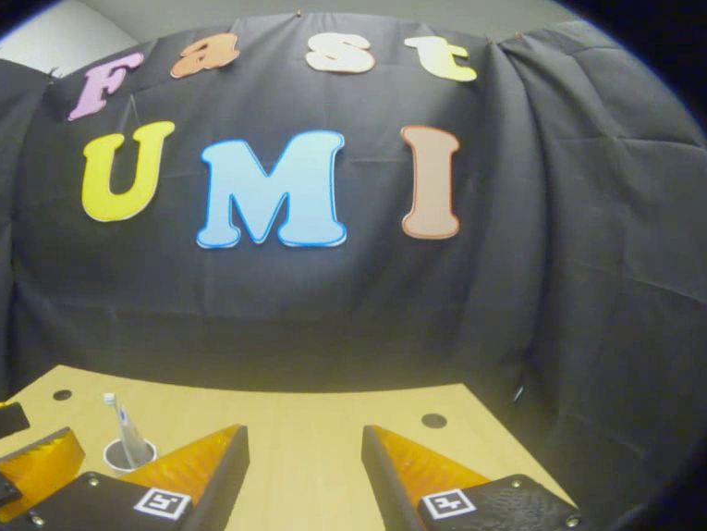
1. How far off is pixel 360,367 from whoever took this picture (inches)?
26.7
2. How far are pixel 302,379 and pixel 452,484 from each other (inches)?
25.7
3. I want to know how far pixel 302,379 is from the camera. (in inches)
26.1
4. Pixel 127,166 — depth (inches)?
23.3
